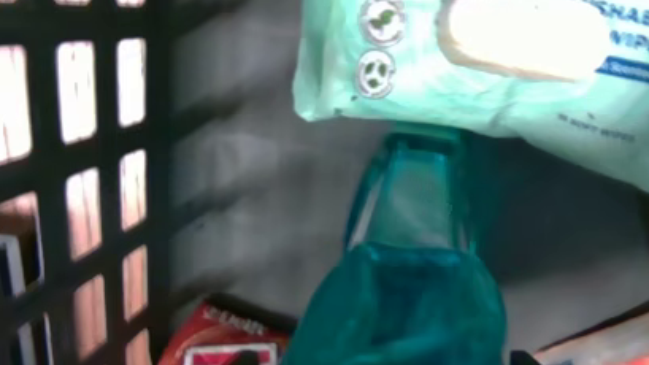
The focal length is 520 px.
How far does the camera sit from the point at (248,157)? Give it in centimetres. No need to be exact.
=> Roughly 19 cm from the viewpoint.
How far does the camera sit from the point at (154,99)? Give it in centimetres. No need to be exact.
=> Roughly 17 cm from the viewpoint.
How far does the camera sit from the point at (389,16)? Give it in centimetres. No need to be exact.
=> Roughly 14 cm from the viewpoint.
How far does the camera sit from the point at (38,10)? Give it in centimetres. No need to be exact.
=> Roughly 13 cm from the viewpoint.
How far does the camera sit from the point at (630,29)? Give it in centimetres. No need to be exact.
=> Roughly 12 cm from the viewpoint.
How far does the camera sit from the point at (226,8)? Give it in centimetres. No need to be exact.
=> Roughly 17 cm from the viewpoint.
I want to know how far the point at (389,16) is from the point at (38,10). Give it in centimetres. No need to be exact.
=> Around 9 cm.
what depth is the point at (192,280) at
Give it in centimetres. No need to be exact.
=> Approximately 21 cm.
